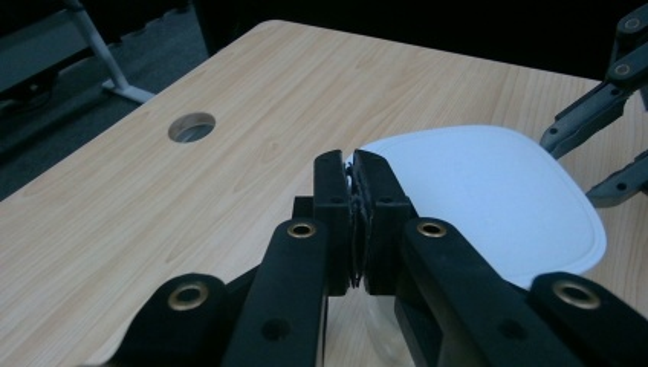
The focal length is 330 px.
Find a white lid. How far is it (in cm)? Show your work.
Pixel: (482, 179)
Edges: (415, 133), (593, 265)
Span in pixels = √((593 − 415)² + (265 − 133)²) = 222 px
True span ≈ 7.0 cm
Distance = focal length × true span ÷ span in pixels = 330 × 7.0 ÷ 222 = 10.4 cm
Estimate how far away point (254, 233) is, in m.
0.256
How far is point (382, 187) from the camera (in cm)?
8.6
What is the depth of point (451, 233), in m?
0.071
